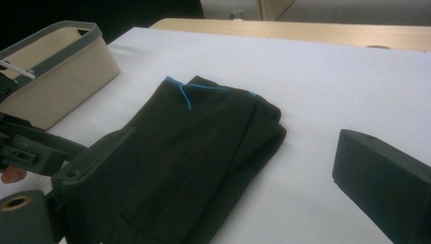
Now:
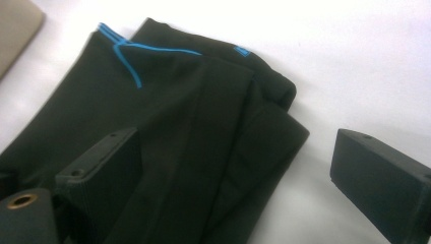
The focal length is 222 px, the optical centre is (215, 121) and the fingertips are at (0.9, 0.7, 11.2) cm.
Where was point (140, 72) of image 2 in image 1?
[192, 100]
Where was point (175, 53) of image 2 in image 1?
[215, 88]
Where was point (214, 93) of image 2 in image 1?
[236, 107]
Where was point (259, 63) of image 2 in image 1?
[261, 99]
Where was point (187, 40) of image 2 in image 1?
[221, 84]
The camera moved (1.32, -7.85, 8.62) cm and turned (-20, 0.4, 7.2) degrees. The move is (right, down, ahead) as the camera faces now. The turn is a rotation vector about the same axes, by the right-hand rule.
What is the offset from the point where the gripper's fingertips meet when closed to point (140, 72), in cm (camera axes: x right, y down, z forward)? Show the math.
Match in image 1: (192, 100)
Lens distortion: small
Corrected for the turn = (192, 100) rotated by (20, -0.4, -7.2) degrees = (180, 19)
Shift in y = 19 - 72 = -53 px
Pixels from centre = 19 - 121 = -102 px
Depth = (focal length · move down - pixels from centre · move ahead) / shift = (222 · (-7.85) - (-102) · 8.62) / (-53) = (-1742.7 - (-879.24)) / (-53) = -863.46 / (-53) = 16.3 cm
Right of the camera = (x - centre x) · depth / focal length = (140 - 215) · 16.3 / 222 = -5.5 cm
Down from the camera = (y - centre y) · depth / focal length = (72 - 121) · 16.3 / 222 = -3.6 cm
From the fingertips = (right, down, depth) - fingertips = (-5.5, -3.6, 16.3) - (0.9, 0.7, 11.2) = (-6.4, -4.3, 5.1) cm
Is that point where the fingertips would close? no
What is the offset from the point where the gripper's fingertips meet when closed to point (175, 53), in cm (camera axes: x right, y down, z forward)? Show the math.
Match in image 1: (215, 88)
Lens distortion: small
Corrected for the turn = (215, 88) rotated by (20, -0.4, -7.2) degrees = (203, 1)
Shift in y = 1 - 53 = -52 px
Pixels from centre = 1 - 121 = -120 px
Depth = (focal length · move down - pixels from centre · move ahead) / shift = (222 · (-7.85) - (-120) · 8.62) / (-52) = (-1742.7 - (-1034.4)) / (-52) = -708.3 / (-52) = 13.6 cm
Right of the camera = (x - centre x) · depth / focal length = (175 - 215) · 13.6 / 222 = -2.5 cm
Down from the camera = (y - centre y) · depth / focal length = (53 - 121) · 13.6 / 222 = -4.2 cm
From the fingertips = (right, down, depth) - fingertips = (-2.5, -4.2, 13.6) - (0.9, 0.7, 11.2) = (-3.4, -4.9, 2.4) cm
Is that point where the fingertips would close? no
